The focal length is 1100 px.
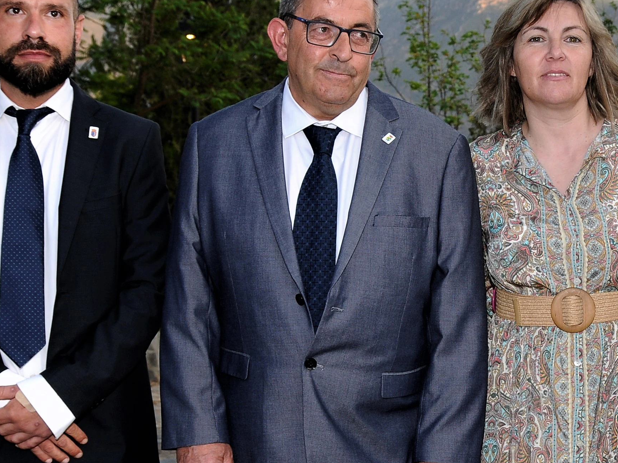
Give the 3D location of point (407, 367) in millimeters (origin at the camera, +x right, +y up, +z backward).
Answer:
(246, -343, -2761)

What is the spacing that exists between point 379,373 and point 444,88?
13809 millimetres

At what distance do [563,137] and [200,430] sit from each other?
125 cm

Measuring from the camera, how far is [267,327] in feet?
9.03

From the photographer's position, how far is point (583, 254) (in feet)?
9.36

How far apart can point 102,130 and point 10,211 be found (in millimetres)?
301

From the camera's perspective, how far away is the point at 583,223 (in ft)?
9.41

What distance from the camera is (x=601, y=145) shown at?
294cm

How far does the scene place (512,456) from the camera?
2892mm

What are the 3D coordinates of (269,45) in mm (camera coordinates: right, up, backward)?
(-620, 3047, -18578)

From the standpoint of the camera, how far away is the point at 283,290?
273 cm

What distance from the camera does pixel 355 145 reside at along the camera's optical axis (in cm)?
286

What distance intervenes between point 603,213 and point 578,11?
0.56 metres

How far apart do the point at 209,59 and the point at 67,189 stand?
14478 mm

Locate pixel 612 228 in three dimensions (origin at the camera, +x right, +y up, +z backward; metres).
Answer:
(0.80, 0.01, -2.85)

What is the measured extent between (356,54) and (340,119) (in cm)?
18

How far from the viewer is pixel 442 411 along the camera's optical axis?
8.86 ft

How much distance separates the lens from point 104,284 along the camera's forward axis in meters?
2.88
